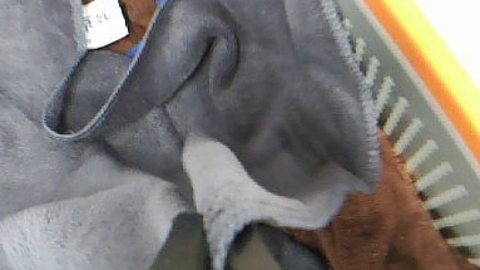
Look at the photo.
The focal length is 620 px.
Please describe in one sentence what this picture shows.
The picture shows grey and brown towels piled together in a basket with slotted sides.
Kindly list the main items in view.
Grey towels, brown towels, basket, white tag
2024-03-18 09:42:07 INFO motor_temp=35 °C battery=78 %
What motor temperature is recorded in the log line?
35 °C
Work out how far the towel at (62, 186) is from the small white tag at (100, 21). Measure in centimeters.
9.6 cm
Tell me how wide the small white tag at (100, 21) is. Measure in centimeters.
2.5 cm
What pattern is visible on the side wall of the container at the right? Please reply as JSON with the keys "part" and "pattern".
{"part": "container side wall", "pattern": "row of parallel slots"}
